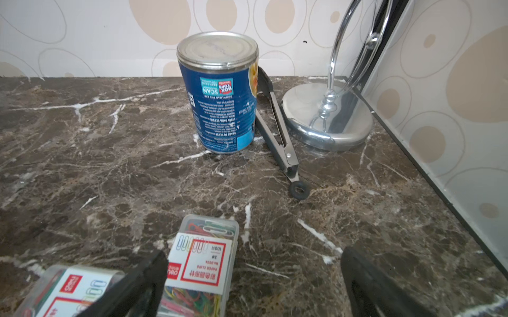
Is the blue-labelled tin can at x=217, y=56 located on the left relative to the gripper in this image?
yes
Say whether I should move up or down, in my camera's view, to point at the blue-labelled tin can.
up
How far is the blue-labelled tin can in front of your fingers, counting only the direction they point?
around 13.2 centimeters
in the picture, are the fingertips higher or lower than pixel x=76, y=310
higher
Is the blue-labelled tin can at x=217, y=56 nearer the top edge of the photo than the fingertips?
yes
